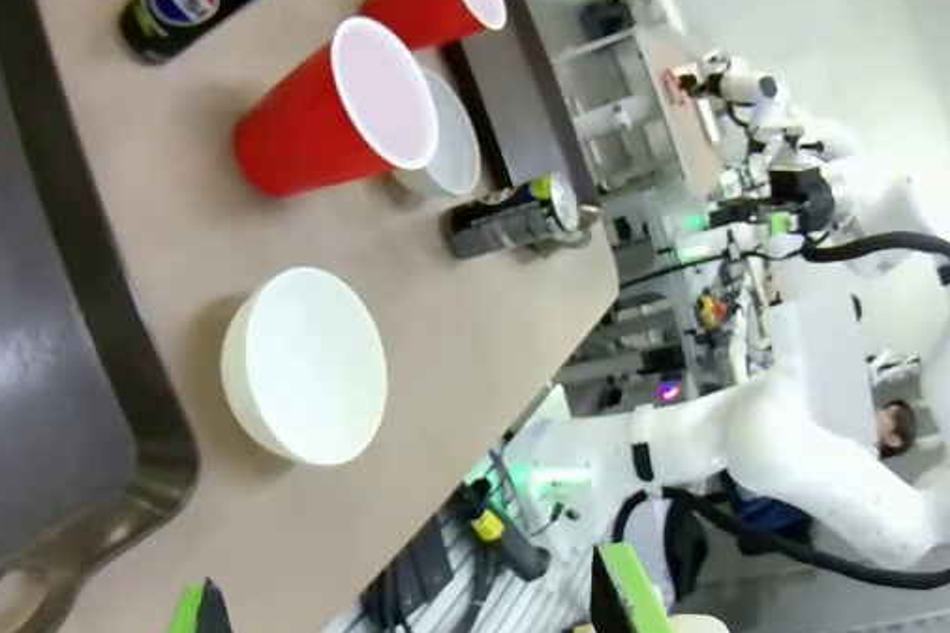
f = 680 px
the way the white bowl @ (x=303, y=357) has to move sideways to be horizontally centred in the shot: right.
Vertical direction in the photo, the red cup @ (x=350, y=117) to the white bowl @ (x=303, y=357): down.
